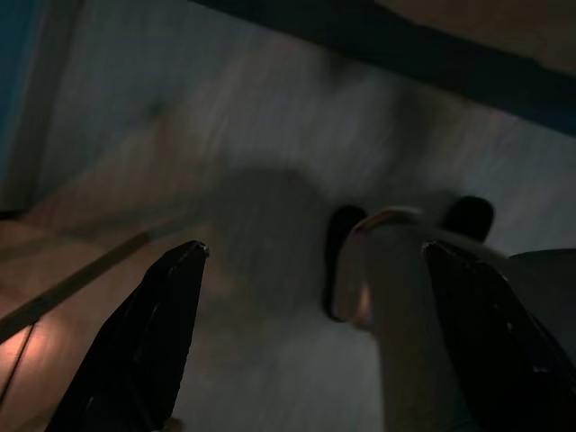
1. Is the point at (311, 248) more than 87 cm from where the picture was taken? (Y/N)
N
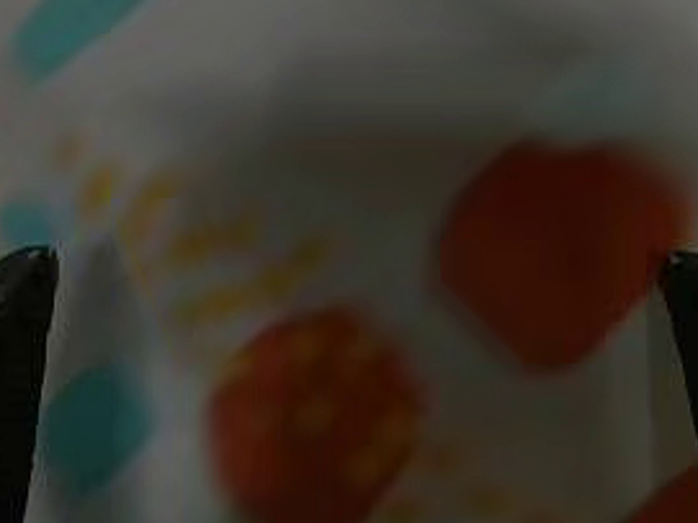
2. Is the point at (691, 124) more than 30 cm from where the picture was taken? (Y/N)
N
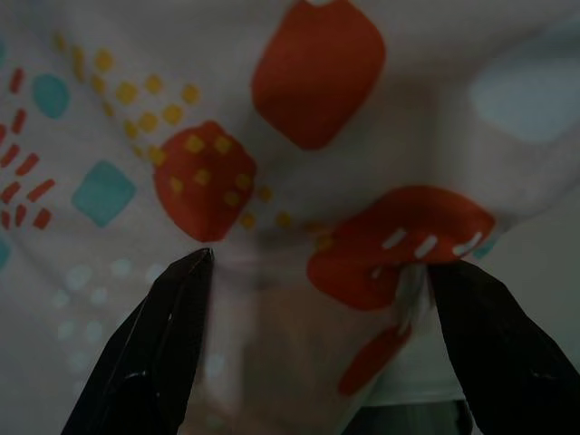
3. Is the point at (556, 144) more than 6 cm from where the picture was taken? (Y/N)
Y
